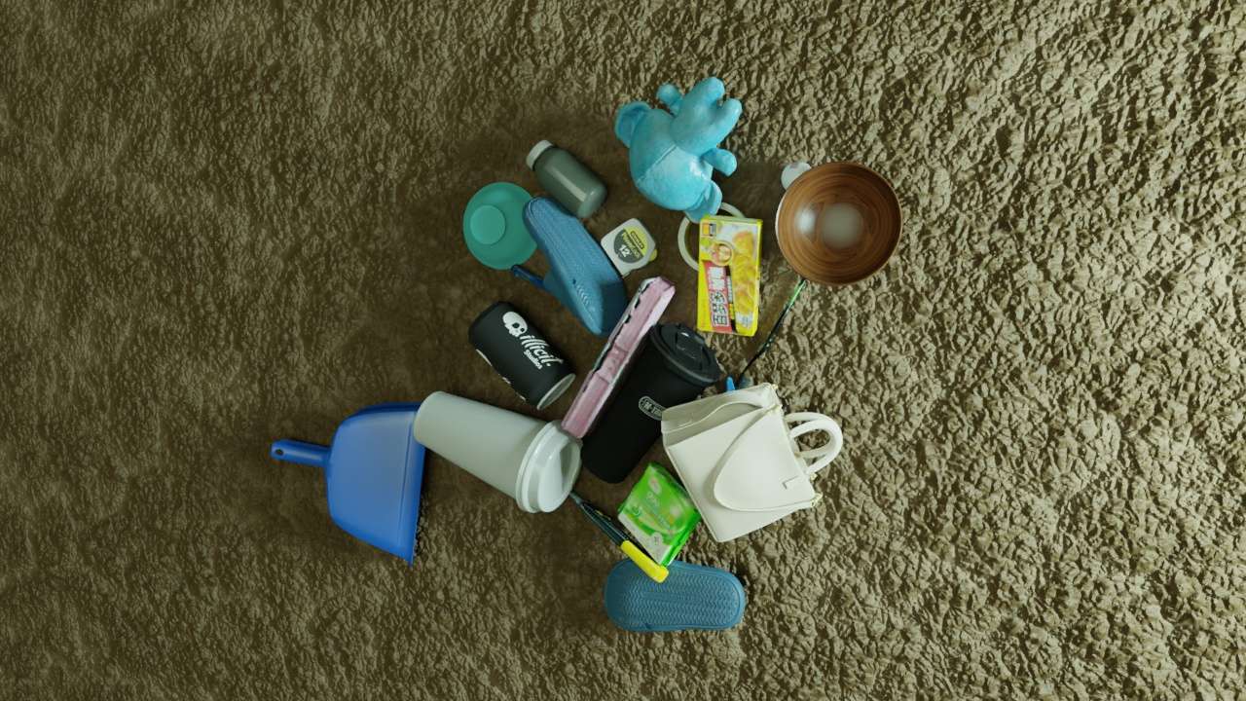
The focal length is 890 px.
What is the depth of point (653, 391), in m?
1.123
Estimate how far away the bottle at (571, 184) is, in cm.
119.3
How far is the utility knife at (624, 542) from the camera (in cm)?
122.0
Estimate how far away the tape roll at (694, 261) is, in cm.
116.1
